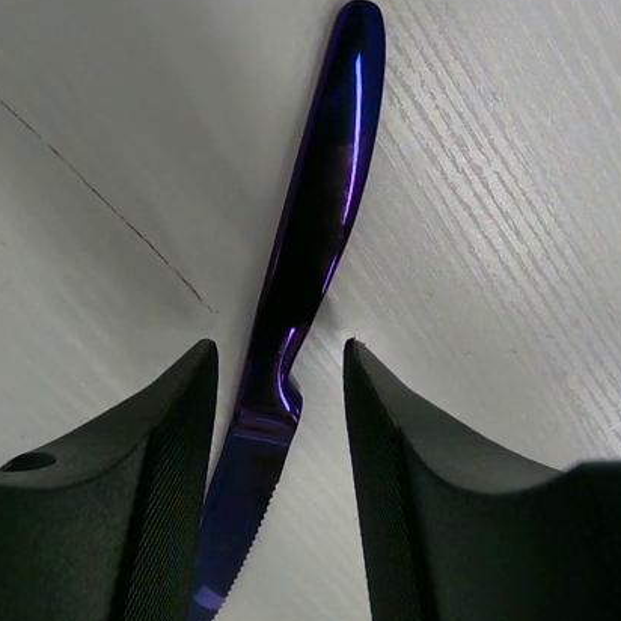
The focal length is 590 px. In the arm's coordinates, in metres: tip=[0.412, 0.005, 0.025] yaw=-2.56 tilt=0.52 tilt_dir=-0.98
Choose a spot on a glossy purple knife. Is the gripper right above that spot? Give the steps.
Glossy purple knife: at (332, 165)
Spot straight below the gripper: (282, 339)
Gap right in the image ≈ 0.012 m
Gap up in the image ≈ 0.046 m
Image right, in the arm's axes = (cos(yaw), sin(yaw)) = (cos(-2.56), sin(-2.56)) = (-0.836, -0.549)
Image up, in the arm's axes = (-sin(yaw), cos(yaw)) = (0.549, -0.836)
Move = gap right × image right + gap up × image up = 0.012 × (-0.836, -0.549) + 0.046 × (0.549, -0.836) = (0.015, -0.045) m
Target = tip + move = (0.412, 0.005) + (0.015, -0.045) = (0.427, -0.040) m
Length of the move = √(0.015² + (-0.045)²) = 0.047 m
Lined up (within 0.02 m)? 0.047 ≥ 0.02, so no
